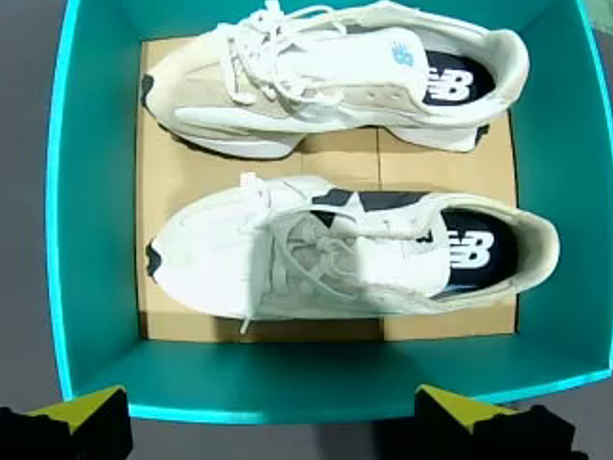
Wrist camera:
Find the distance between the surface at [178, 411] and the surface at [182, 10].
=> 29.6 centimeters
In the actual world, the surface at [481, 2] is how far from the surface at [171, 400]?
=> 36.8 centimeters
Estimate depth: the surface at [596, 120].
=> 23.3 centimeters
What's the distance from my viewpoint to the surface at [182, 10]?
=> 28.4 centimeters
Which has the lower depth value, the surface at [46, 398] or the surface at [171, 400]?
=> the surface at [171, 400]
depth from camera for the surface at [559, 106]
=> 27.8 centimeters
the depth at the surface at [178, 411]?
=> 19.0 centimeters
